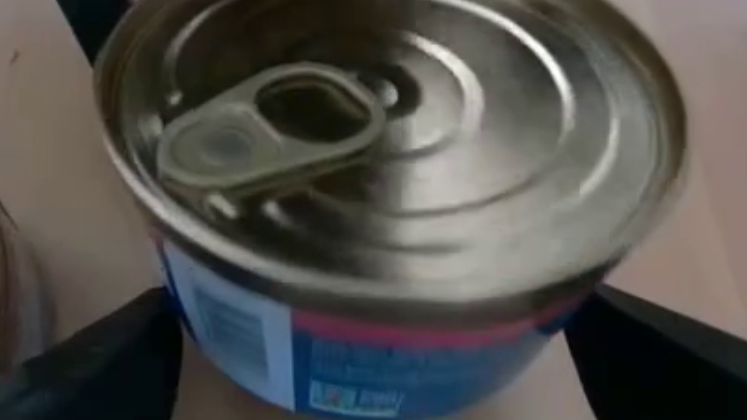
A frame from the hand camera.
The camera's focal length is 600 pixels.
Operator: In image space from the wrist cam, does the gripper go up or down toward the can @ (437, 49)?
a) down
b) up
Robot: b
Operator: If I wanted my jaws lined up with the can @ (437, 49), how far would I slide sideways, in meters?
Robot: right by 0.009 meters
